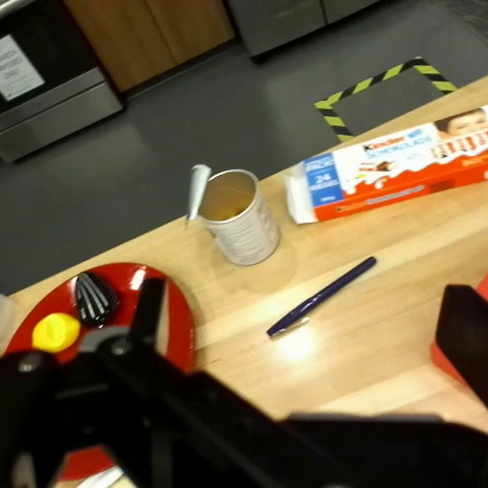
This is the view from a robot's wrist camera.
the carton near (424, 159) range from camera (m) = 0.565
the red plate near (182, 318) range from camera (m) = 0.585
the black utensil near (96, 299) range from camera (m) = 0.620
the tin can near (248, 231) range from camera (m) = 0.549
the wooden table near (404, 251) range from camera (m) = 0.543
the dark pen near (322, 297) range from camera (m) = 0.539
